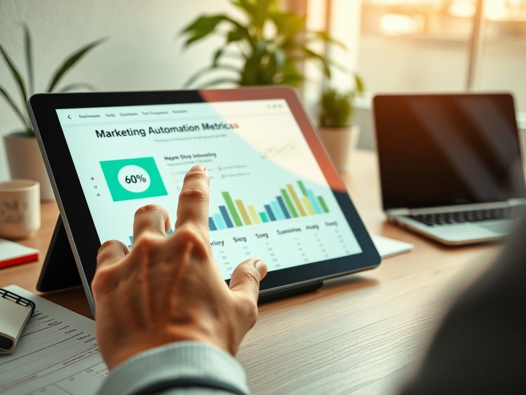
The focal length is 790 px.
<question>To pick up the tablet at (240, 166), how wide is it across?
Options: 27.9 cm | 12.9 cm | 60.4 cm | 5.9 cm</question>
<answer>27.9 cm</answer>
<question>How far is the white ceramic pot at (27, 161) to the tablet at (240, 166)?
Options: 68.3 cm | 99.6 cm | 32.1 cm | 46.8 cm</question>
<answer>32.1 cm</answer>
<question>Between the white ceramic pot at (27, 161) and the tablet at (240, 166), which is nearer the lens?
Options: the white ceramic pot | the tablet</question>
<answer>the tablet</answer>
